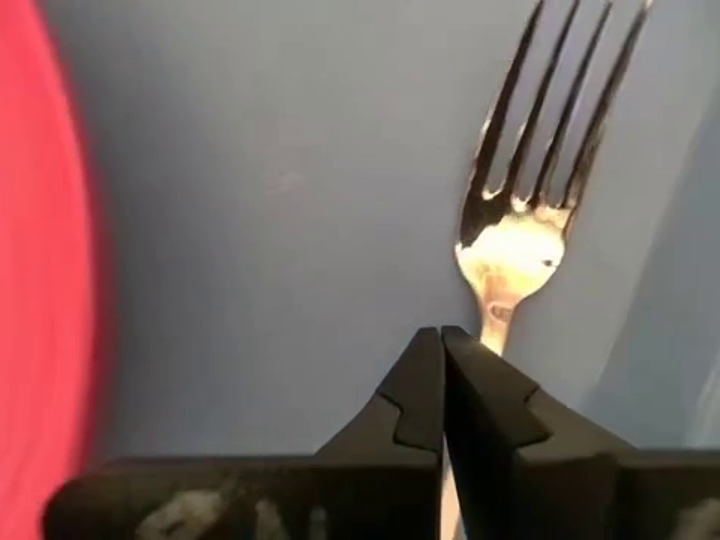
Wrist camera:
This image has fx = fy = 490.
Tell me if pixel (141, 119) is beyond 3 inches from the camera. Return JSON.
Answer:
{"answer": true}
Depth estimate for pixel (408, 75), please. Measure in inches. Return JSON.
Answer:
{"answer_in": 4.6}
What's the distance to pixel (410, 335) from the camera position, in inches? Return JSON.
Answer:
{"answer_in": 4.6}
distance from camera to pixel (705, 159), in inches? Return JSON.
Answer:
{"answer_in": 4.3}
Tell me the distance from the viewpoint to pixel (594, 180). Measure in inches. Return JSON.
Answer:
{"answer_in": 4.5}
